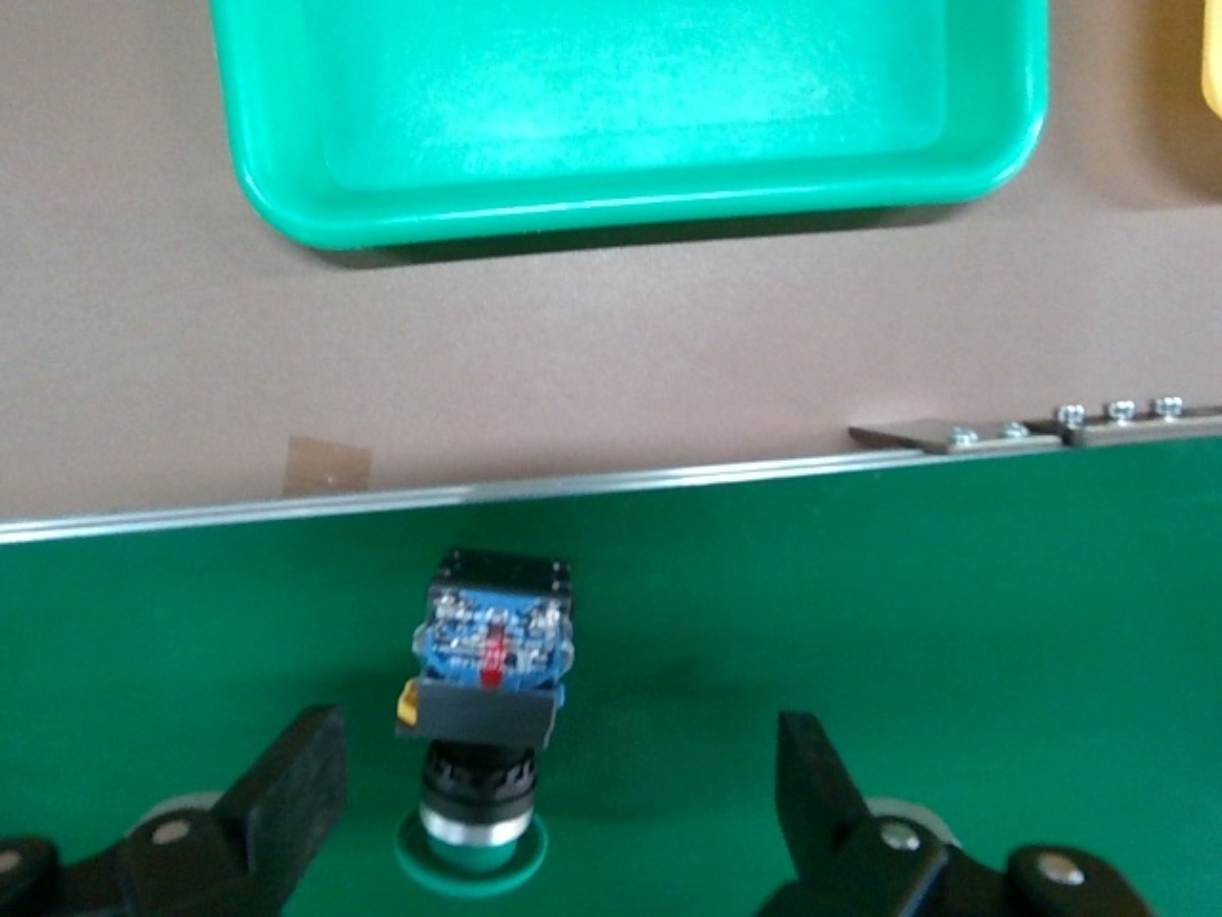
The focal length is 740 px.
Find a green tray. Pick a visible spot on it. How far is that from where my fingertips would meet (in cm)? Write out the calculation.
Where the fingertips would meet: at (567, 731), depth ≈ 16.4 cm
Green tray: at (392, 119), depth ≈ 24.6 cm
Forward = object depth − fingertip depth = 24.6 − 16.4 = 8.2 cm
Right of the fingertips ≈ -6.4 cm
Down from the fingertips ≈ -17.4 cm
Straight-line distance = √(forward² + right² + down²) = √(8.2² + (-6.4)² + (-17.4)²) = 20.3 cm
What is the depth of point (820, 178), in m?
0.236
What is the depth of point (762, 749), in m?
0.207
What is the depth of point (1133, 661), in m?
0.209
